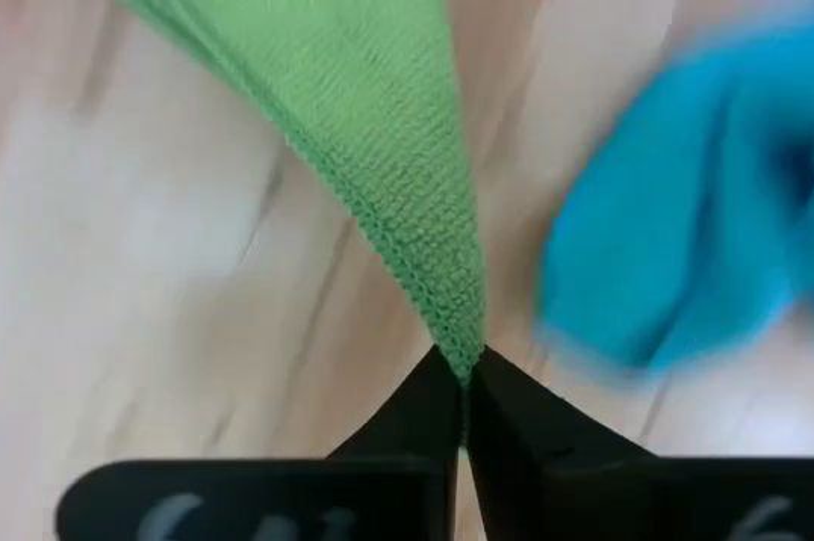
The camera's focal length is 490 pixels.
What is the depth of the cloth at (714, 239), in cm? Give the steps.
Physical size ≈ 9.9 cm
Edges: (714, 44), (714, 349)
Apparent size = 349 − 44 = 305 px
Depth = focal length × physical size / apparent size = 490 × 9.9 / 305 = 15.9 cm
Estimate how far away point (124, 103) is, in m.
0.137
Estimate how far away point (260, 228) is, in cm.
14.6
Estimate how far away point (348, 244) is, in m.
0.150
